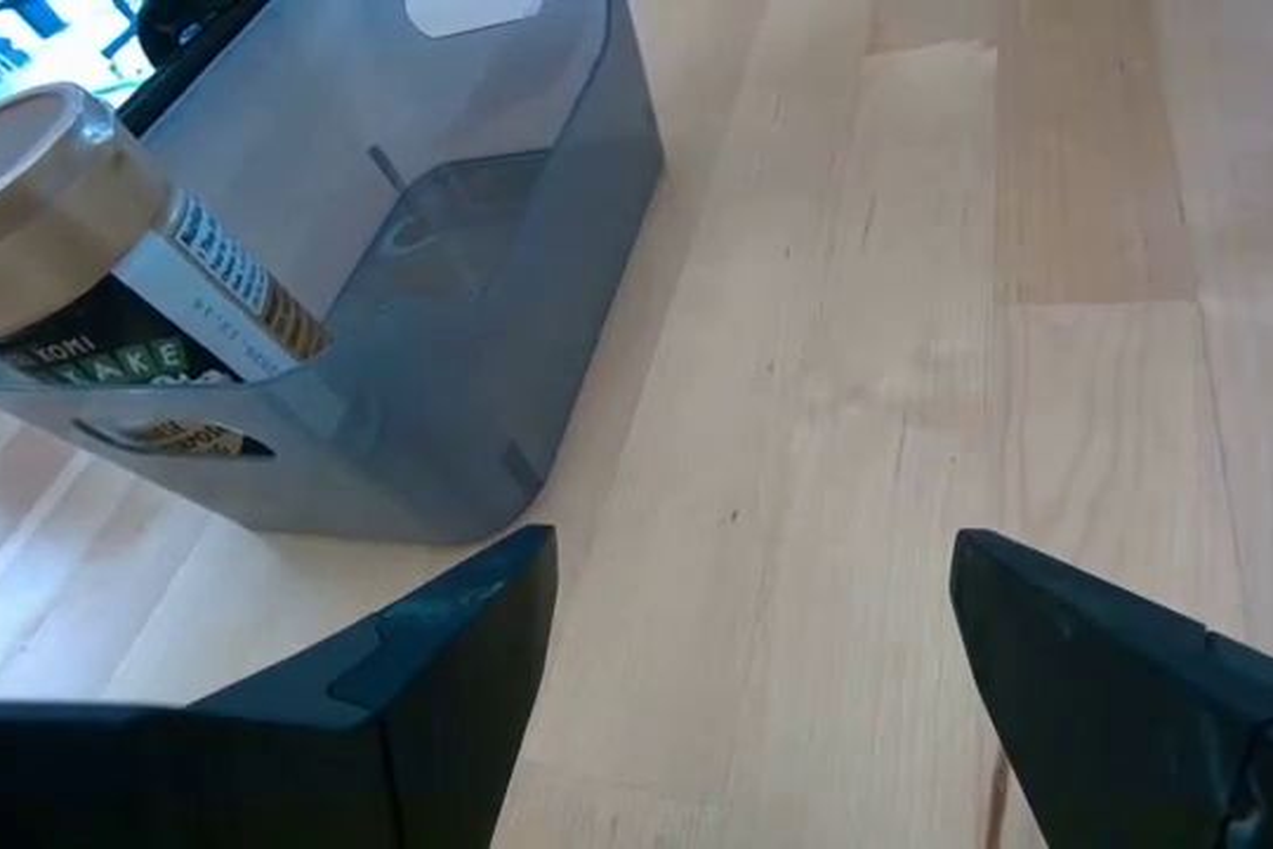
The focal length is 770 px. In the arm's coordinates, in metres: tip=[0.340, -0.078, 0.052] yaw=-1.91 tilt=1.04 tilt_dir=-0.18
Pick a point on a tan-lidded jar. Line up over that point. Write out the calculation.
Tan-lidded jar: at (67, 225)
Where the gripper would land: (798, 712)
Gap right in the picture ≈ -0.128 m
Gap up in the picture ≈ 0.078 m
Picture right, in the arm's axes = (cos(yaw), sin(yaw)) = (cos(-1.91), sin(-1.91)) = (-0.333, -0.943)
Picture up, in the arm's axes = (-sin(yaw), cos(yaw)) = (0.943, -0.333)
Move = gap right · picture right + gap up · picture up = -0.128 · (-0.333, -0.943) + 0.078 · (0.943, -0.333) = (0.116, 0.095) m
Target = tip + move = (0.340, -0.078) + (0.116, 0.095) = (0.456, 0.017) m
Length of the move = √(0.116² + 0.095²) = 0.150 m
Lined up before moving (within 0.02 m)? 0.150 ≥ 0.02, so no
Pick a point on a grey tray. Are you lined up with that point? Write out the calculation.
Grey tray: at (482, 354)
Where the gripper would land: (798, 712)
Gap right in the picture ≈ -0.060 m
Gap up in the picture ≈ 0.073 m
Picture right, in the arm's axes = (cos(yaw), sin(yaw)) = (cos(-1.91), sin(-1.91)) = (-0.333, -0.943)
Picture up, in the arm's axes = (-sin(yaw), cos(yaw)) = (0.943, -0.333)
Move = gap right · picture right + gap up · picture up = -0.060 · (-0.333, -0.943) + 0.073 · (0.943, -0.333) = (0.089, 0.032) m
Target = tip + move = (0.340, -0.078) + (0.089, 0.032) = (0.429, -0.046) m
Length of the move = √(0.089² + 0.032²) = 0.095 m
Lined up (within 0.02 m)? 0.095 ≥ 0.02, so no
